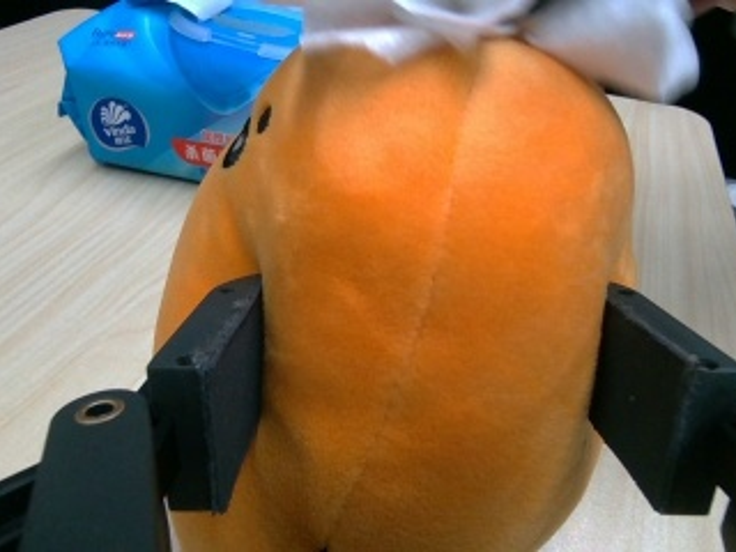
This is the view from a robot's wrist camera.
[INFO] the orange plush toy located at (405, 286) depth (from camera) (centimetres): 6.6
[INFO] measured depth of the spot at (136, 307) (centimetres): 21.2
[INFO] the spot at (33, 178) range from camera (centimetres): 28.1
[INFO] estimated 3D distance, the orange plush toy located at (405, 286) to the spot at (562, 37) (centimetres): 5.0
[INFO] the spot at (562, 37) observed depth (centimetres): 8.0
